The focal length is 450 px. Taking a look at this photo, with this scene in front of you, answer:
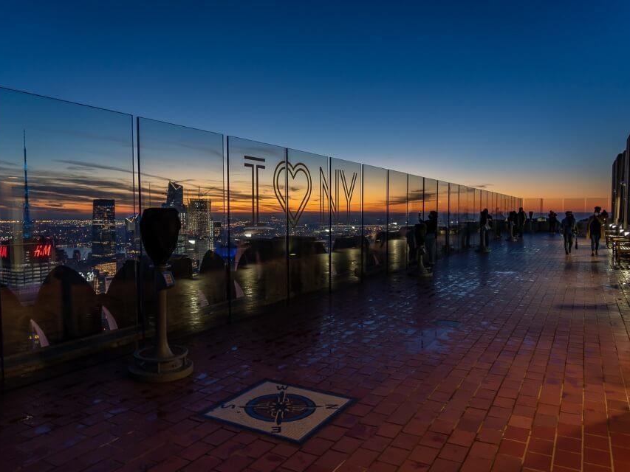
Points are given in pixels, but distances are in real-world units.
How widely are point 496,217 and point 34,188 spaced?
27650mm

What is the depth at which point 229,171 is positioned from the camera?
6.62 meters

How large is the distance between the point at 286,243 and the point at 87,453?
17.9ft

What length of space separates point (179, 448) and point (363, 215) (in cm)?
856

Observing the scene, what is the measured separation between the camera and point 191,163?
19.5 ft

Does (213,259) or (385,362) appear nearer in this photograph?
(385,362)

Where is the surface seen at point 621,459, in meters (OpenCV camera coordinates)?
(2.02, 1.47, 2.96)

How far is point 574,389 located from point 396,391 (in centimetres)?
164

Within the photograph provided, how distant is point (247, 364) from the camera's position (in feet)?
16.0

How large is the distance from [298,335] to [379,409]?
2469 millimetres

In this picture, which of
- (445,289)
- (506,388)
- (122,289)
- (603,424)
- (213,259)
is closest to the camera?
(603,424)

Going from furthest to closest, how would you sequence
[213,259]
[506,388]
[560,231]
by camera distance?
[560,231] > [213,259] > [506,388]

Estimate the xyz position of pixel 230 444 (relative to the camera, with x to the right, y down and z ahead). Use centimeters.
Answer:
(-61, 149, 318)

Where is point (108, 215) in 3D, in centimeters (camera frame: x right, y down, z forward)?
(-239, -23, 513)

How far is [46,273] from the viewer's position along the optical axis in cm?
473

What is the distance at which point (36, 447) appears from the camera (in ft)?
10.2

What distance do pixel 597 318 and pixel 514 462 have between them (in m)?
5.11

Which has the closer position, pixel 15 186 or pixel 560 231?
pixel 15 186

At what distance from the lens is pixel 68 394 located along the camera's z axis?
160 inches

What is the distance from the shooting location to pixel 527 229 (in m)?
35.9

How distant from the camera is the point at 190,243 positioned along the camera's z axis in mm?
6144

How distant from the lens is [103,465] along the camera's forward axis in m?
2.89

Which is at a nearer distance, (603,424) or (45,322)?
(603,424)
